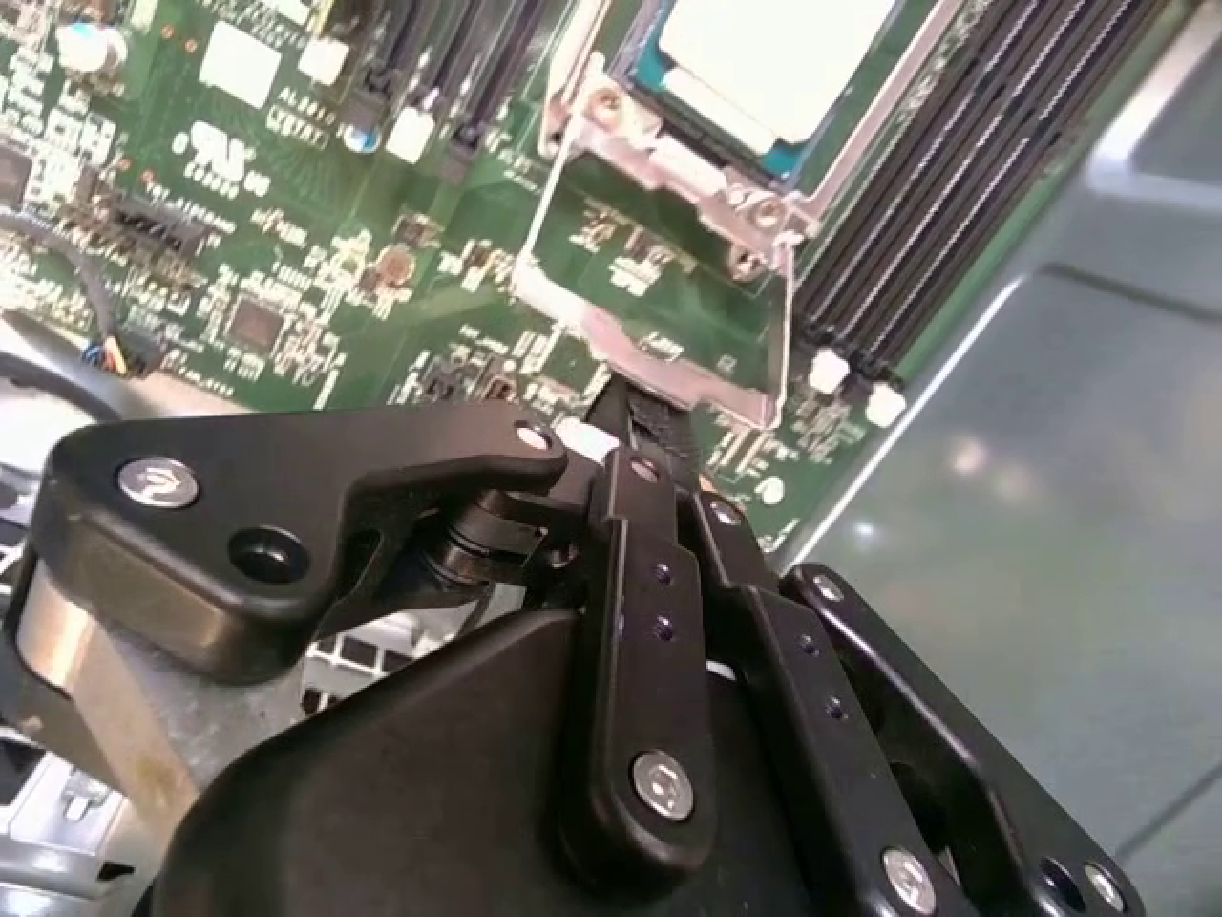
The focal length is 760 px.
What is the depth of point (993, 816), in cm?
8.8
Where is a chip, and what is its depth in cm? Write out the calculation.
Pixel: (256, 325)
Edge pixels: (245, 348), (264, 304)
Span in the image = √((264 − 245)² + (348 − 304)²) = 48 px
Physical span ≈ 1.2 cm
Distance = focal length × physical span ÷ span in the image = 760 × 1.2 ÷ 48 = 19.0 cm
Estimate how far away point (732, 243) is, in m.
0.192
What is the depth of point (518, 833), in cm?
6.0
